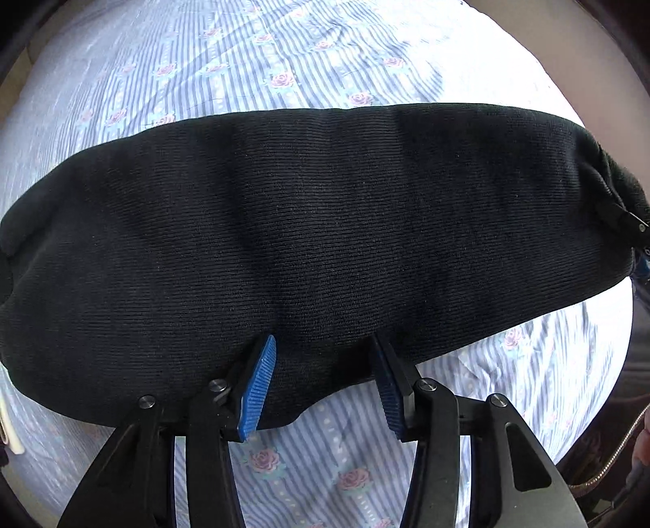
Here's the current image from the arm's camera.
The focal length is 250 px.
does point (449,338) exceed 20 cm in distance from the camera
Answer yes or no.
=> no
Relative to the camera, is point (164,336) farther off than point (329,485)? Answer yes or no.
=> no
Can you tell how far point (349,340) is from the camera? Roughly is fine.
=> Judging by eye, point (349,340) is 12 cm from the camera.
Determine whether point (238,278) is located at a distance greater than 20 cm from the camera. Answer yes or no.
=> no
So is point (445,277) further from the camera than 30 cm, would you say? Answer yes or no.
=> no
